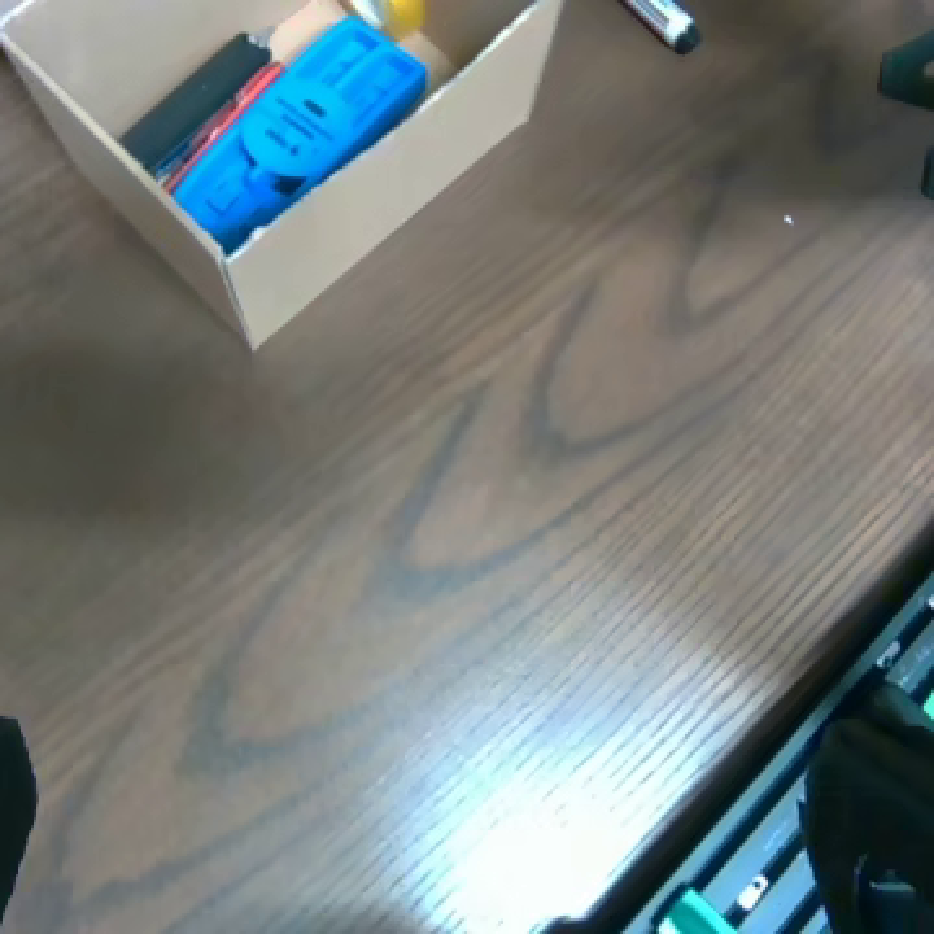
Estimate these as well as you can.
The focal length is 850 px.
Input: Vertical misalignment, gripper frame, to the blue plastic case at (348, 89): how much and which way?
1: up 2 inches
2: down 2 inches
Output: 1
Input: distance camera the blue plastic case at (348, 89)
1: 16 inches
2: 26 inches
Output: 1
